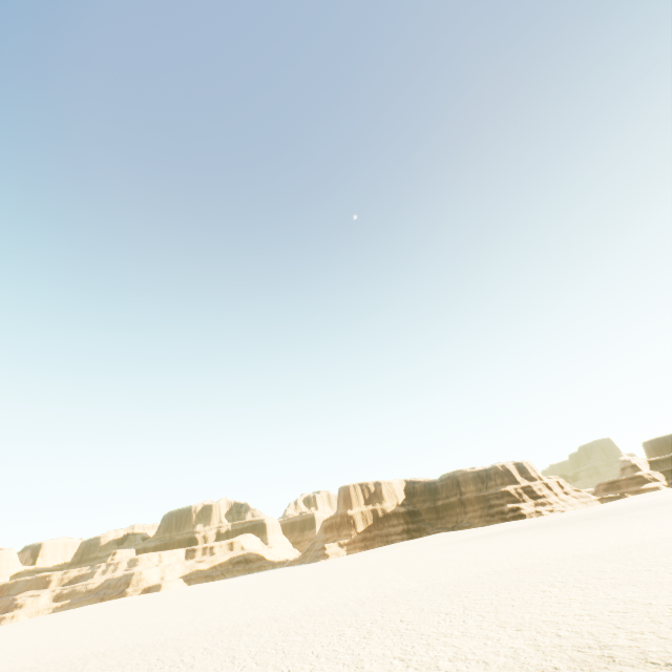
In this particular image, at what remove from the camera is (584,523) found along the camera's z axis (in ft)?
77.9

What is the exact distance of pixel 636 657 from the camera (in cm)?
292

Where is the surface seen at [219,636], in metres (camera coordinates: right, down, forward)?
(-2.78, 7.20, 8.04)

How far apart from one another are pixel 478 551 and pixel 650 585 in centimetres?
1508

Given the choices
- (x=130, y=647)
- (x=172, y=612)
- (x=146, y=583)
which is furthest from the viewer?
(x=146, y=583)

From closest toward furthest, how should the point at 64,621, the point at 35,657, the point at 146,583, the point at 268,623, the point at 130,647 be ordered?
the point at 268,623 → the point at 130,647 → the point at 35,657 → the point at 64,621 → the point at 146,583

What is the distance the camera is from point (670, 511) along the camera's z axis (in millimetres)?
18438

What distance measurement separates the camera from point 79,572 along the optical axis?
243ft

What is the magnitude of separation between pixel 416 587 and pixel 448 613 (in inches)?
176

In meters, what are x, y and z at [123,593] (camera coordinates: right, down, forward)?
(-40.66, 49.29, 64.25)

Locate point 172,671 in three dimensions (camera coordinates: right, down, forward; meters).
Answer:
(-2.75, 5.66, 5.67)

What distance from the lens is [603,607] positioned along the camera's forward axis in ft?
14.6

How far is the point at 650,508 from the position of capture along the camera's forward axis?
2541 centimetres

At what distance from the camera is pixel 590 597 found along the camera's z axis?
198 inches

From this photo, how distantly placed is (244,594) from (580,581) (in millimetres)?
21487

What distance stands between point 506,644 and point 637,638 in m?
1.28

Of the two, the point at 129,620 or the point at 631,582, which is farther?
the point at 129,620

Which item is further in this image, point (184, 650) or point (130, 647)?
point (130, 647)

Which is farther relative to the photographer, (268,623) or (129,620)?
(129,620)

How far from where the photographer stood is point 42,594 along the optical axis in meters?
68.4

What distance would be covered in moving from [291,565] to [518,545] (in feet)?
236

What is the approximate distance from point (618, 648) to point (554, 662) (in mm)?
624

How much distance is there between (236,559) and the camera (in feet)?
258
